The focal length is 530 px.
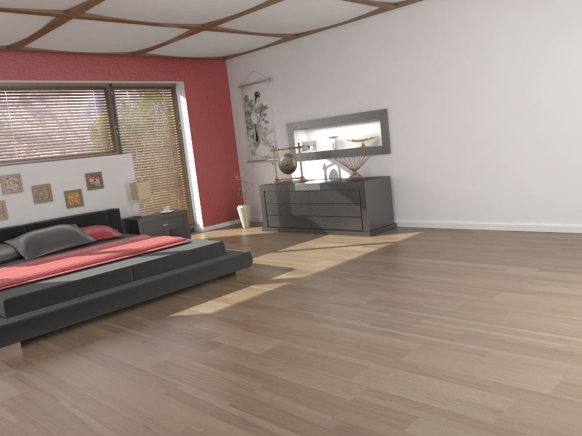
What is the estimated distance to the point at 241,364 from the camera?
2.73m

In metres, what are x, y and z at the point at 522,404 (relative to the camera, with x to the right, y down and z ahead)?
(0.90, 0.73, 2.05)

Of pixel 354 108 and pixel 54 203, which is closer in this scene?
pixel 54 203

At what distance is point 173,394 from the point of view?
2478 millimetres

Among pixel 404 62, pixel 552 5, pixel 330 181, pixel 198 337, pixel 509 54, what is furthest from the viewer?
pixel 330 181

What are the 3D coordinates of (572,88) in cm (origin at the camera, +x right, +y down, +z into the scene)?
(249, -115, 465)

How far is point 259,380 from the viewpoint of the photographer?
8.29ft

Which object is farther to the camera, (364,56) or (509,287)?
(364,56)

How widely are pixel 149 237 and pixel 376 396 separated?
11.6ft

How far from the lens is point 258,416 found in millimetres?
2190

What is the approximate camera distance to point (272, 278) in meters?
4.44

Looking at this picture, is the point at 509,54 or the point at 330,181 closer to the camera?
the point at 509,54

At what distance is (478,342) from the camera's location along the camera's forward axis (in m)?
2.67

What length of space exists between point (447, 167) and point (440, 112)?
58 centimetres

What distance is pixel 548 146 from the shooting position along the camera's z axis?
487cm

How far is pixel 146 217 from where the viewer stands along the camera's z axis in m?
6.31

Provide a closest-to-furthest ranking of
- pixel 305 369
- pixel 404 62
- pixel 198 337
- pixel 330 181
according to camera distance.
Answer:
pixel 305 369
pixel 198 337
pixel 404 62
pixel 330 181

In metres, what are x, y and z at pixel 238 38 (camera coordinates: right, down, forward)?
(-0.60, -2.05, 6.02)

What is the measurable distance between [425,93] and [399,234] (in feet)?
5.04

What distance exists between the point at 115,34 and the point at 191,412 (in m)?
4.06

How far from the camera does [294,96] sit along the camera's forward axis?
6912 millimetres

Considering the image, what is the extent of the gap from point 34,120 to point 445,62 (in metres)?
4.58

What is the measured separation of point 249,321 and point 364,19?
4069 millimetres
